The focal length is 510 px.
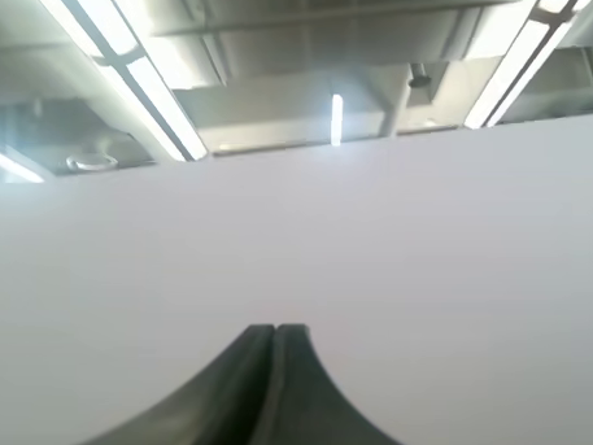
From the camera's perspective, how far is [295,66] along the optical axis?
277.1 cm

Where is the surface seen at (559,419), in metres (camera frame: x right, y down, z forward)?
(0.262, 0.197, 0.480)

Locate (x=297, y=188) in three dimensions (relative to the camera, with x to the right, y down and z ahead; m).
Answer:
(0.002, -0.037, 0.564)

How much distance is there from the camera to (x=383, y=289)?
1.719ft

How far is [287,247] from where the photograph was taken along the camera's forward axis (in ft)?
1.784

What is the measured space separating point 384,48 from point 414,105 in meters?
1.918

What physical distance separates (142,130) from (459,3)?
2.265 m

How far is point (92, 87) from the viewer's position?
9.152 ft

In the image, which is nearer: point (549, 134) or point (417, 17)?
point (549, 134)

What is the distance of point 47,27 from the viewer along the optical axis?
2.252m

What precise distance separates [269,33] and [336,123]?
1033 mm

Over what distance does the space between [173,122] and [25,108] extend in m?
1.089

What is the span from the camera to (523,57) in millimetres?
2519

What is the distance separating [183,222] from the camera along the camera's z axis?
55.9cm

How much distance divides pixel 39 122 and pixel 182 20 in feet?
5.395

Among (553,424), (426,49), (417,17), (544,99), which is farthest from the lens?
(544,99)

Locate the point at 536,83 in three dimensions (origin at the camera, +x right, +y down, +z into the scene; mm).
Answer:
(2164, -1255, 4381)

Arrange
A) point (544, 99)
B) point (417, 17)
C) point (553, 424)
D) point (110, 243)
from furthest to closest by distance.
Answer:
point (544, 99) > point (417, 17) > point (110, 243) > point (553, 424)

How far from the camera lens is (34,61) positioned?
2.497 m

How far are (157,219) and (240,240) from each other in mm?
95

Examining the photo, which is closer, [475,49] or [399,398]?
[399,398]

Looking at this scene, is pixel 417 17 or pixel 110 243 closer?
pixel 110 243

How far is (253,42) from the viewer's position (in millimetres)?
2499
